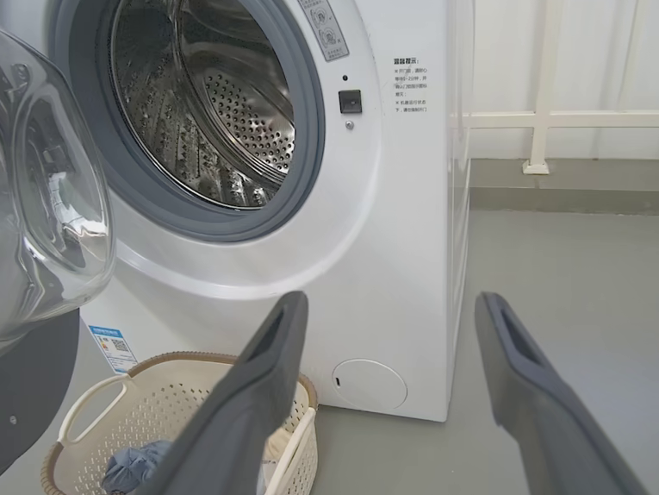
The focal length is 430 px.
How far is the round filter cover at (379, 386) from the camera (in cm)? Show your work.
Actual size ≈ 10.0 cm
Endpoints: (334, 380), (406, 391)
Apparent size = √((406 − 334)² + (391 − 380)²) = 73 px
Depth = focal length × actual size / apparent size = 430 × 10.0 / 73 = 58.9 cm
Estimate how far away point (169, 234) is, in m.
0.55
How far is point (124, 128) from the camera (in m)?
0.54
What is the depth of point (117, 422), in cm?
53.3
